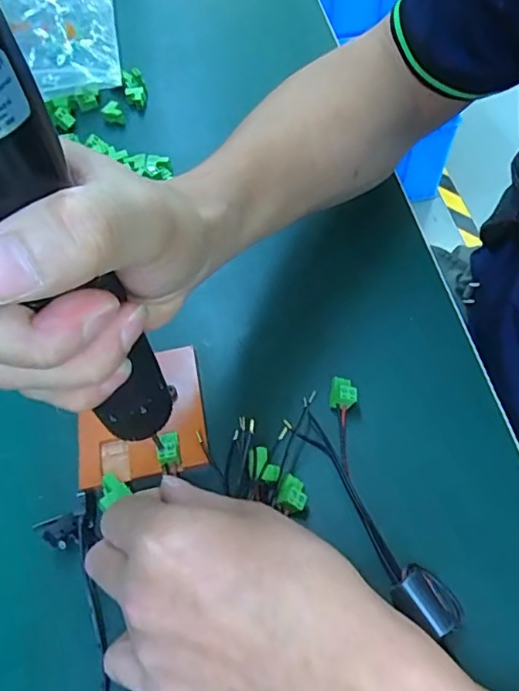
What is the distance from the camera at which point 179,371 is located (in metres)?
0.338

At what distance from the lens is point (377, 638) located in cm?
20.1

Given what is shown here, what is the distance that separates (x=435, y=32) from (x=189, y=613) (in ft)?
1.060

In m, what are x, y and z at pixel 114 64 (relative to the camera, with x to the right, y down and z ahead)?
(-0.125, -0.244, 0.479)

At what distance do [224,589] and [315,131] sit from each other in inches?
9.00

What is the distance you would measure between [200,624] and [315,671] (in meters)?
0.045

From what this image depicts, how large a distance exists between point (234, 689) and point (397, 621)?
0.216 ft

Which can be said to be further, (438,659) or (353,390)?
(353,390)

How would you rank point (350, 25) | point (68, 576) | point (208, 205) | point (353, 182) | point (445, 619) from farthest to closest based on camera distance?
point (350, 25) > point (353, 182) > point (68, 576) > point (445, 619) > point (208, 205)

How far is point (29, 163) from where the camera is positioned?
0.503ft

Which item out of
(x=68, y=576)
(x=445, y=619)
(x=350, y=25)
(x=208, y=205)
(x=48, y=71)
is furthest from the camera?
(x=350, y=25)

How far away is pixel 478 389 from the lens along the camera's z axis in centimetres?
34.6

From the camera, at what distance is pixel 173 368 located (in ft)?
1.106

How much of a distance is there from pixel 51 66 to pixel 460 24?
1.093 feet

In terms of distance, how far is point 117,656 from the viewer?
0.257 metres

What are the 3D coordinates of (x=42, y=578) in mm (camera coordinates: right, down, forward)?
(-110, 118, 296)

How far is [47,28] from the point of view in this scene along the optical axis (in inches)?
18.78

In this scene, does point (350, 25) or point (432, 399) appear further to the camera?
point (350, 25)

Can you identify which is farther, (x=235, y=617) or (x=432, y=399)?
(x=432, y=399)

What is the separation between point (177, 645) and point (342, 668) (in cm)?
6.4

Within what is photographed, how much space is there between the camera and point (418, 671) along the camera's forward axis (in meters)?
0.195

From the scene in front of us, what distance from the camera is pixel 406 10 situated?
1.062ft

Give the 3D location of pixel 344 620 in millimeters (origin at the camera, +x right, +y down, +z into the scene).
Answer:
(31, 98, 205)
